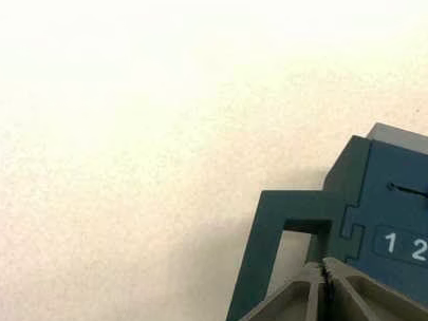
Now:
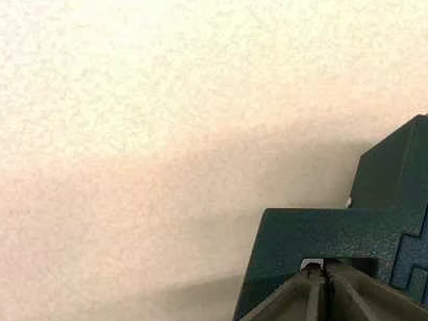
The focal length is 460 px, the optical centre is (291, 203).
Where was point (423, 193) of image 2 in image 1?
[358, 181]
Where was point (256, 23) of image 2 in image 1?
[250, 91]
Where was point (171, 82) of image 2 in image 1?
[192, 130]
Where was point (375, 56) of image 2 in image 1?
[334, 111]
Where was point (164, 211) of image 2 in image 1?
[187, 219]
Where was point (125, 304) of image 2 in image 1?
[158, 285]
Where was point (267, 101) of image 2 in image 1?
[259, 142]
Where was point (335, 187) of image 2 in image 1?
hidden
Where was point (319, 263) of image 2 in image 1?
on the gripper
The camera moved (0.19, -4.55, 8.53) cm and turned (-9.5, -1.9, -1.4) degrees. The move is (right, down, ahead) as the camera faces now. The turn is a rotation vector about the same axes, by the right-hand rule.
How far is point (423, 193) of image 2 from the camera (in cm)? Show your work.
Same point in image 1: (358, 181)
Lens distortion: small
Corrected for the turn = (358, 181) rotated by (9.5, 1.9, 1.4) degrees = (377, 105)
Disparity in y = 105 - 193 = -88 px
Pixels from centre = 105 - 203 = -98 px
Depth = (focal length × move down - pixels from centre × move ahead) / disparity = (460 × (-4.55) - (-98) × 8.53) / (-88) = (-2093 - (-835.94)) / (-88) = -1257.06 / (-88) = 14.3 cm
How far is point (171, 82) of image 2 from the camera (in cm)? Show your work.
Same point in image 1: (192, 130)
Lens distortion: small
Corrected for the turn = (192, 130) rotated by (9.5, 1.9, 1.4) degrees = (207, 47)
Disparity in x = 207 - 171 = 36 px
Pixels from centre = 207 - 291 = -84 px
Depth = (focal length × move right - pixels from centre × move ahead) / disparity = (460 × 0.19 - (-84) × 8.53) / 36 = (87.4 - (-716.52)) / 36 = 803.92 / 36 = 22.3 cm
